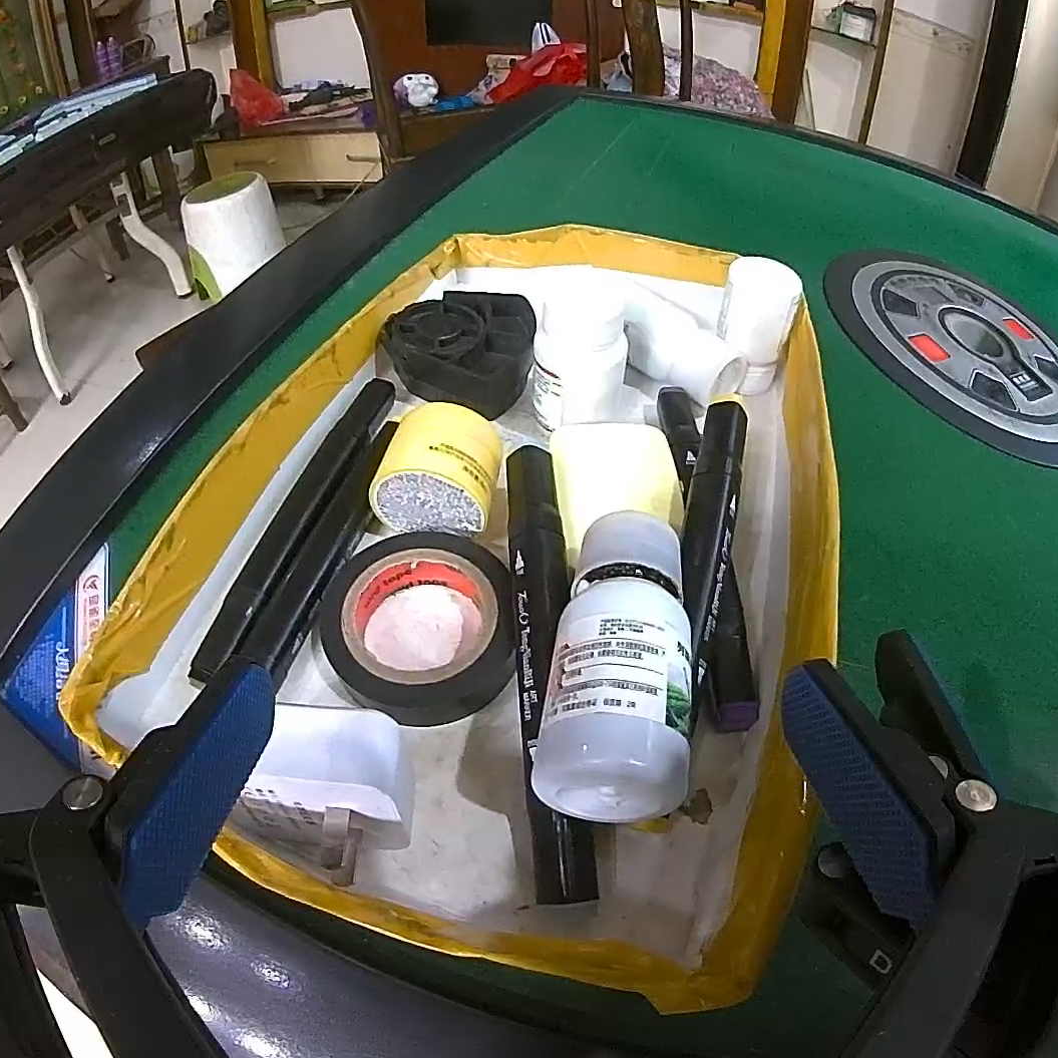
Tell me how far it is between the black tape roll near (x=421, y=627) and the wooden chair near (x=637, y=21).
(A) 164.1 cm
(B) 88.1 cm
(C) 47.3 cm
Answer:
(A)
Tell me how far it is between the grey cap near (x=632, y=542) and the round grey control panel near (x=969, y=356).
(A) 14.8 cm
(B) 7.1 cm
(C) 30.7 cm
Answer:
(C)
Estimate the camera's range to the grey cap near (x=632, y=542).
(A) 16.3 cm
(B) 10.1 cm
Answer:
(A)
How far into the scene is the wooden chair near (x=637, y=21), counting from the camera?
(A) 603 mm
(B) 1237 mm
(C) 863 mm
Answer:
(B)
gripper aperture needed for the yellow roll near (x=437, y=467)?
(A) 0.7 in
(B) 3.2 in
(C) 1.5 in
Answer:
(C)
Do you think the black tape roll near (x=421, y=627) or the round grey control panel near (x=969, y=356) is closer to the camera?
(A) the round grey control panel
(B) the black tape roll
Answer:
(B)
